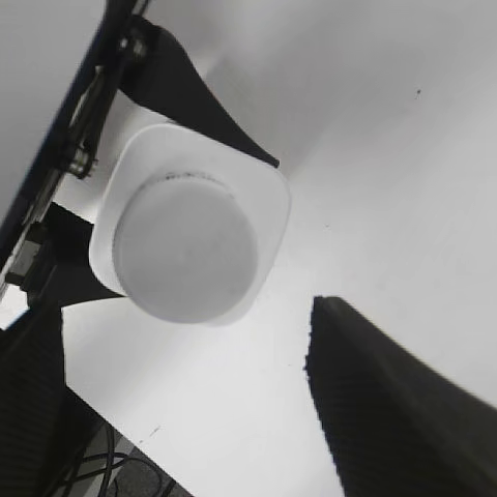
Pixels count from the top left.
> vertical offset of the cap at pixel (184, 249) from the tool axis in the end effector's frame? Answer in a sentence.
To bring the jaws onto the cap at pixel (184, 249) vertically in the wrist view, the gripper should travel 0.010 m up.
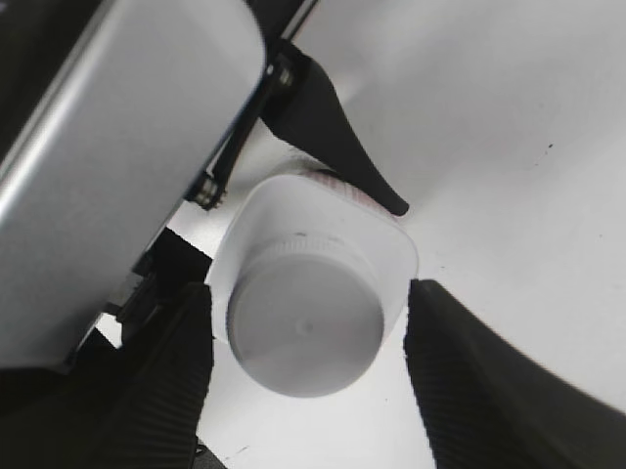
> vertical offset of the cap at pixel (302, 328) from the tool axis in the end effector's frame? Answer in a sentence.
To bring the jaws onto the cap at pixel (302, 328) vertically in the wrist view, the gripper should travel 0.003 m down.
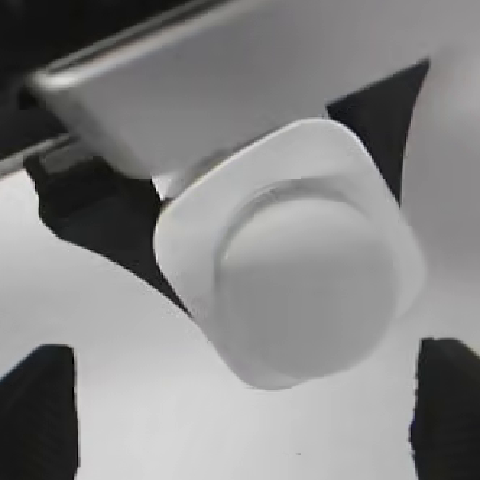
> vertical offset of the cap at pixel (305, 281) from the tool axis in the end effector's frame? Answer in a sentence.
To bring the jaws onto the cap at pixel (305, 281) vertically in the wrist view, the gripper should travel 0.003 m up.
